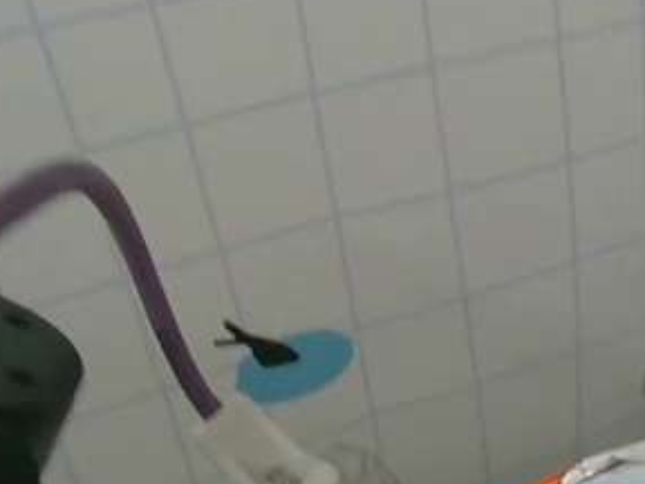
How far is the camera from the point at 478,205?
0.604 meters

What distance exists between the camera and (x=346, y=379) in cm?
62.4

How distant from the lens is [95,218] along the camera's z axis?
20.62 inches

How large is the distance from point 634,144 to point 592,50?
85mm

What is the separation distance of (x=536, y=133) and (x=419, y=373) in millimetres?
193

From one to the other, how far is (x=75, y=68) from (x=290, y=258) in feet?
0.576

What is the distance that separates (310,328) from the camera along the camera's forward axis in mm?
598

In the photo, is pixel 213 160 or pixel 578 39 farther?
pixel 578 39

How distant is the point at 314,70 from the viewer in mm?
531

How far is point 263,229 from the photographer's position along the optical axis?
22.01 inches

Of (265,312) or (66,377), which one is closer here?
(66,377)

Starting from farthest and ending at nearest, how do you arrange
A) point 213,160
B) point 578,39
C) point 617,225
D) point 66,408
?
point 617,225 > point 578,39 > point 213,160 > point 66,408

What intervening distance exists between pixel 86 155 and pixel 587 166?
0.343 m

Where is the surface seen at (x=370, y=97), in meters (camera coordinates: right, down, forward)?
(0.031, -0.090, 0.548)

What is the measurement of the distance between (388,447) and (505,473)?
12.0 cm

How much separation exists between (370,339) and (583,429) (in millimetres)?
232

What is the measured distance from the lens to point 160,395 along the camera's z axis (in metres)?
0.581

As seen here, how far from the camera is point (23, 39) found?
475mm

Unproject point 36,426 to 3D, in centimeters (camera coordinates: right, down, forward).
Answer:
(-5.9, 3.9, 18.7)

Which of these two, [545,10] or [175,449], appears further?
[175,449]

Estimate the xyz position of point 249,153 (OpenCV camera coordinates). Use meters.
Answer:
(-0.043, -0.053, 0.537)

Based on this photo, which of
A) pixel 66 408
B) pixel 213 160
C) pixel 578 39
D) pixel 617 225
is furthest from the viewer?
pixel 617 225

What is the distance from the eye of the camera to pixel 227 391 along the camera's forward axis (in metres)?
0.596
